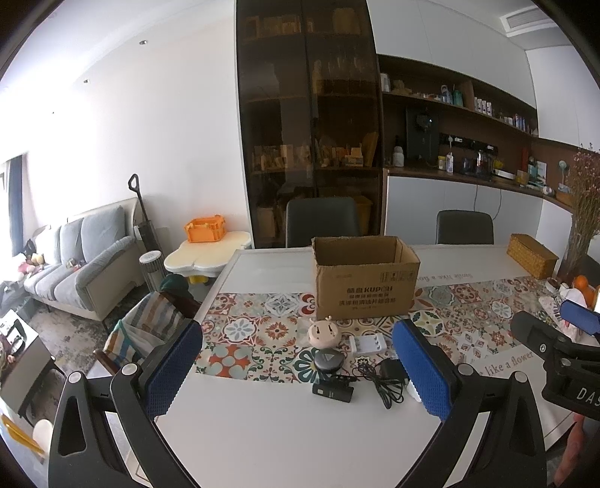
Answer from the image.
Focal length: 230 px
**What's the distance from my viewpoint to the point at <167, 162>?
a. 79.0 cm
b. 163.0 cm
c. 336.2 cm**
b

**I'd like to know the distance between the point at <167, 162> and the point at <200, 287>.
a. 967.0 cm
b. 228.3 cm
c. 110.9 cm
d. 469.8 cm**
c

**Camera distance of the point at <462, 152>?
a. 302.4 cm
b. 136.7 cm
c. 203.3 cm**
b

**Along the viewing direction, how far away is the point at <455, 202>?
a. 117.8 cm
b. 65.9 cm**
a

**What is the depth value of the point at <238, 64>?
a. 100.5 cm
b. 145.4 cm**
a

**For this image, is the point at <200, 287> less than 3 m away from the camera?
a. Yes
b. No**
a

